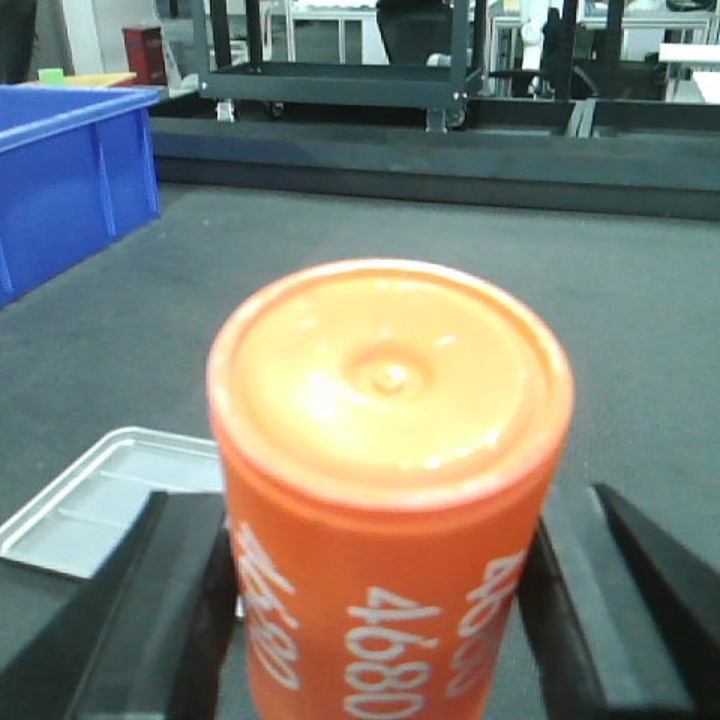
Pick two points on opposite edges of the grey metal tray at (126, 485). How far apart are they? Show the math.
Actual span ≈ 14.7 cm
Endpoints: (13, 560), (199, 439)
Span in the image = √((199 - 13)² + (560 - 439)²) = 222 px
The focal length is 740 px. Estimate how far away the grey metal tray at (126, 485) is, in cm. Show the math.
Depth = focal length · actual span / span in the image = 740 · 14.7 / 222 = 49.0 cm
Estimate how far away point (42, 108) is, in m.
1.033
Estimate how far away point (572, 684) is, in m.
0.081
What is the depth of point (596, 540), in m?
0.096
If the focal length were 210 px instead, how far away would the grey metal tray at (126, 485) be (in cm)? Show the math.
Depth = focal length · actual span / span in the image = 210 · 14.7 / 222 = 13.9 cm
